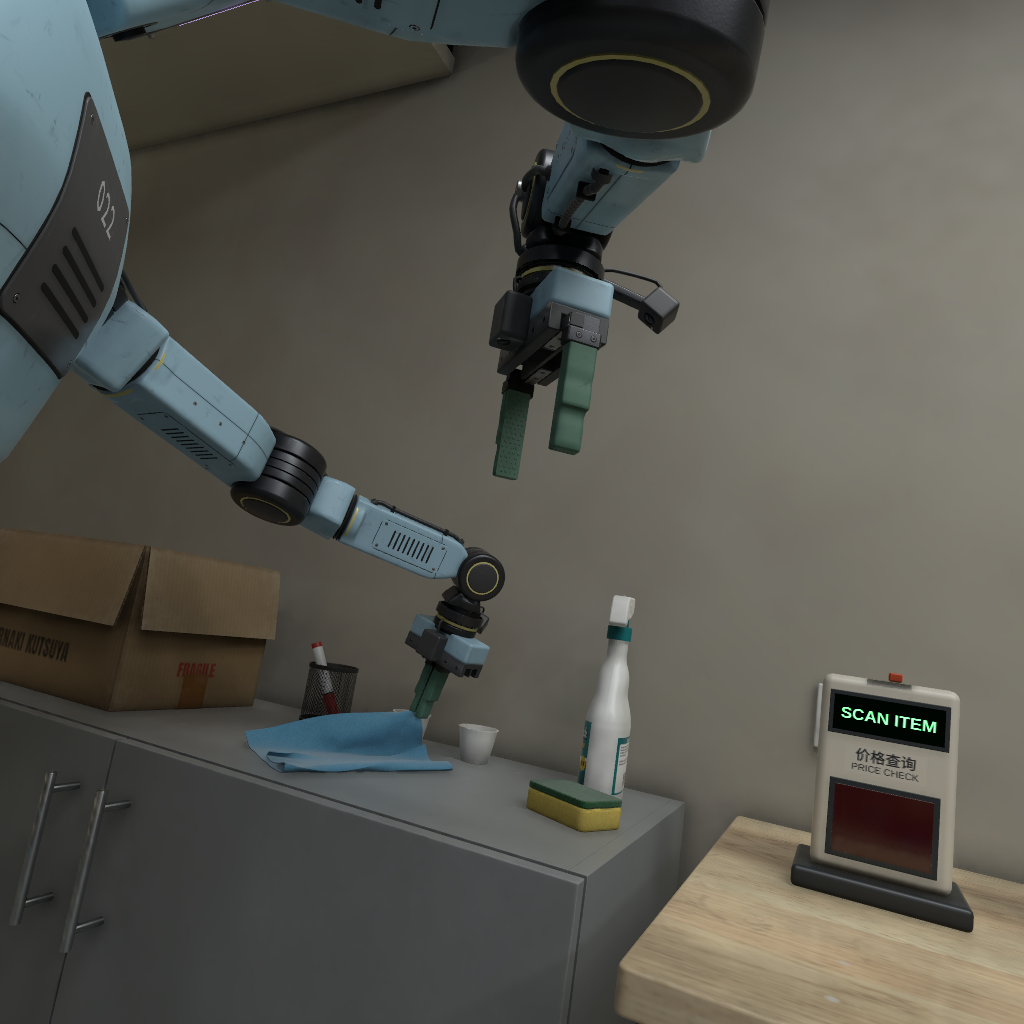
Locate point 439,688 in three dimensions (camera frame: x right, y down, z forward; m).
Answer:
(-0.103, 0.251, 1.008)

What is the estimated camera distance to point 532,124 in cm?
137.6

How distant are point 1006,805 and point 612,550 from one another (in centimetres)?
59.0

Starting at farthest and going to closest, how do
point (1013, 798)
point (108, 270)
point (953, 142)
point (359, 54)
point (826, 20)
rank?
point (359, 54) → point (826, 20) → point (953, 142) → point (1013, 798) → point (108, 270)

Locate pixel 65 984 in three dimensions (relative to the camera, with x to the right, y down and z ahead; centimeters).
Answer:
(-51.1, 54.1, 81.2)

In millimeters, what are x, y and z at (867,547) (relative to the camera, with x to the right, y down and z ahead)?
(488, 49, 974)

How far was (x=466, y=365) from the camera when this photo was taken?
131.9cm

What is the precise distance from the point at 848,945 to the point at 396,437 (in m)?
1.049

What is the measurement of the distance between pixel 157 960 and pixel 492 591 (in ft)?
1.841

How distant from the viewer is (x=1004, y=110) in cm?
102.1

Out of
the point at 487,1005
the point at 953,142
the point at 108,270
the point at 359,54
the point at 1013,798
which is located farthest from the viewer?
the point at 359,54

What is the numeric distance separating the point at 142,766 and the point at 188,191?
151.2 centimetres

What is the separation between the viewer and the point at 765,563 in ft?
3.361

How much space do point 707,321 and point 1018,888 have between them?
0.846m

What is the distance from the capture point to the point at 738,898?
620 mm

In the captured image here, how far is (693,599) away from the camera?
105.6cm

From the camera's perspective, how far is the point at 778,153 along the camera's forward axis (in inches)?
45.32

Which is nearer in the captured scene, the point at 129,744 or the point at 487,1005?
the point at 487,1005

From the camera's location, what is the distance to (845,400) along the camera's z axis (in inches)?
40.42

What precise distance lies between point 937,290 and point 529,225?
2.453ft

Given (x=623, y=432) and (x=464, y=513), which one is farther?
(x=464, y=513)

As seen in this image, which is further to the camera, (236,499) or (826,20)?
(826,20)

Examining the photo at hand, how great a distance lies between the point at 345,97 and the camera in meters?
1.607
